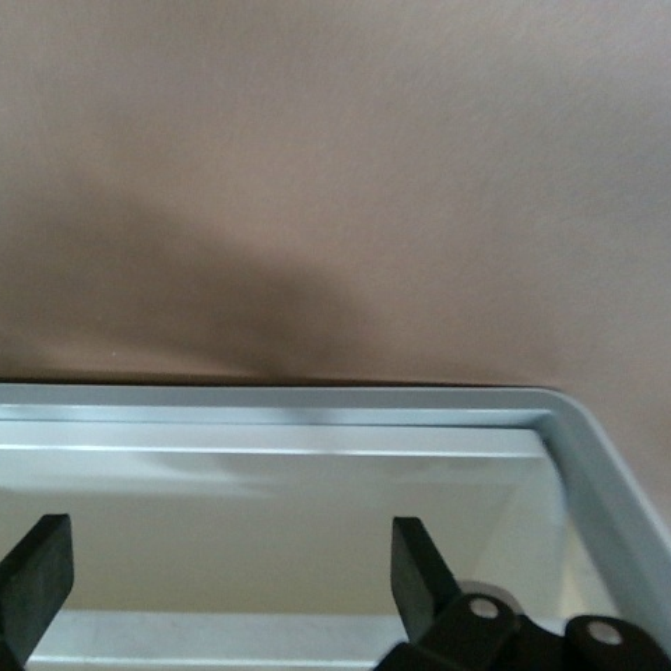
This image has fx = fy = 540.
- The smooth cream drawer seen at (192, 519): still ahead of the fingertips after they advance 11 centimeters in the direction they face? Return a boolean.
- false
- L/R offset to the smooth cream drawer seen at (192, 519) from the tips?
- left: 2.0 centimeters
